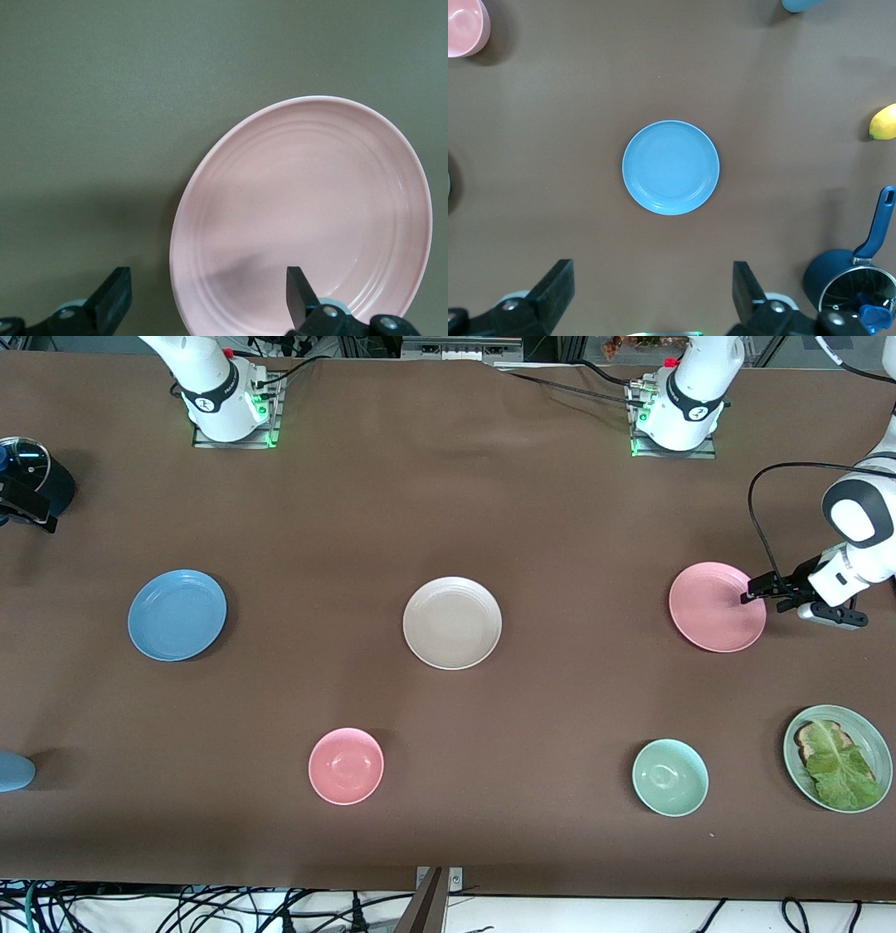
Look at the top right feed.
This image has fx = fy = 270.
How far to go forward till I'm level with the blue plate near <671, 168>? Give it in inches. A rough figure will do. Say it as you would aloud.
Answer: Sixteen inches.
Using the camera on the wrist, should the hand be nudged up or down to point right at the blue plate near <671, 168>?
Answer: Up.
